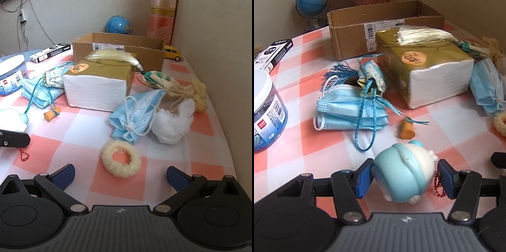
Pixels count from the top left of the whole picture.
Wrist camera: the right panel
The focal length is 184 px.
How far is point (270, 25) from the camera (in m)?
0.86
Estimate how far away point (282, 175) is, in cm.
16.8
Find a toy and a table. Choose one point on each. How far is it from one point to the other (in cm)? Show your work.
Toy: at (402, 173), depth: about 11.6 cm
Table: at (458, 131), depth: about 21.5 cm
Offset in the image plane: about 6.8 cm
Depth offset = 21.5 - 11.6 = 9.9 cm
Distance = sqrt(offset in the image plane^2 + depth offset^2) = sqrt(6.8^2 + 9.9^2) = 12.0 cm
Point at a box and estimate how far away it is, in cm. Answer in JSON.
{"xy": [384, 25], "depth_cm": 29.5}
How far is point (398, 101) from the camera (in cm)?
24.7
